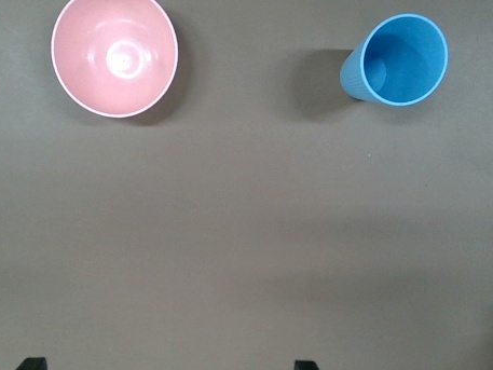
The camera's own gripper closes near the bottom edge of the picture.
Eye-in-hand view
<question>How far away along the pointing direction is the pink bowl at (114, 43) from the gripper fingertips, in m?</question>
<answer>It's 0.345 m.</answer>
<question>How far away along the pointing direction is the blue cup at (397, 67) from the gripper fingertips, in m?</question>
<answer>It's 0.327 m.</answer>
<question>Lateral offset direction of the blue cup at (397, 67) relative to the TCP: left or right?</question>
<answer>My answer: right.</answer>
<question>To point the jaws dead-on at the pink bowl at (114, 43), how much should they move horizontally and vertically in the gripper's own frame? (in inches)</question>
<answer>It's 3.4 in to the left and 8.8 in up.</answer>
